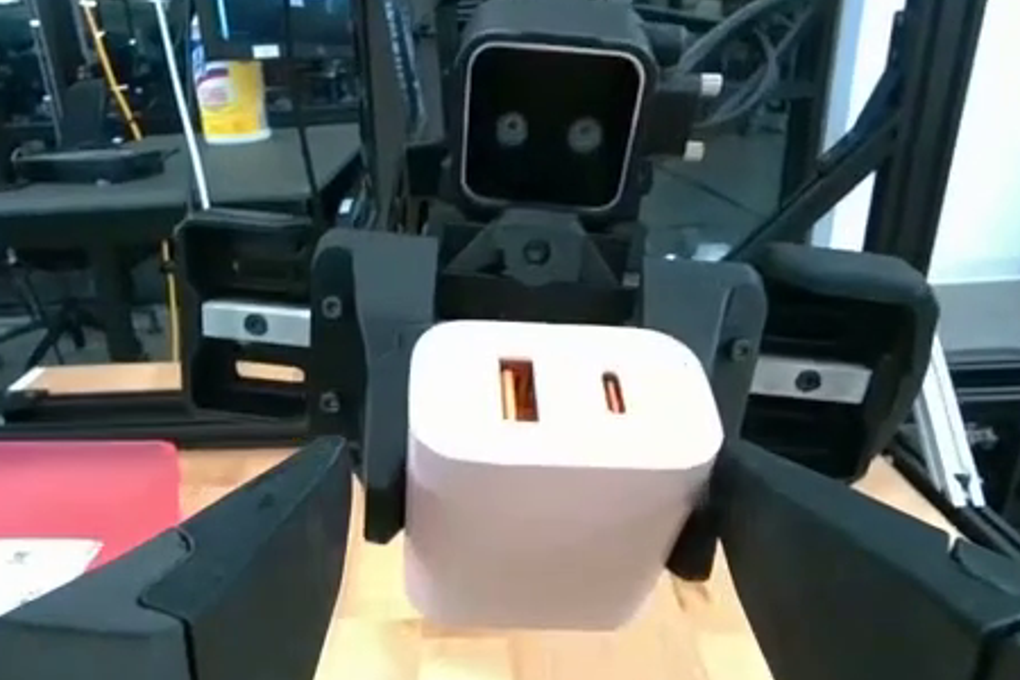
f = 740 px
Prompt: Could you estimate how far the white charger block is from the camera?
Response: 0.096m

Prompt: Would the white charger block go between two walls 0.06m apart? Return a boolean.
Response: true

